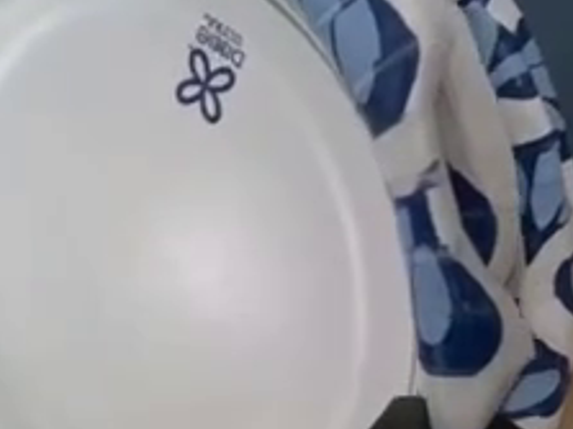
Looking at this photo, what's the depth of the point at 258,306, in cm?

roughly 15.5 cm

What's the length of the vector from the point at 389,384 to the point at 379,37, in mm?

roughly 72 mm

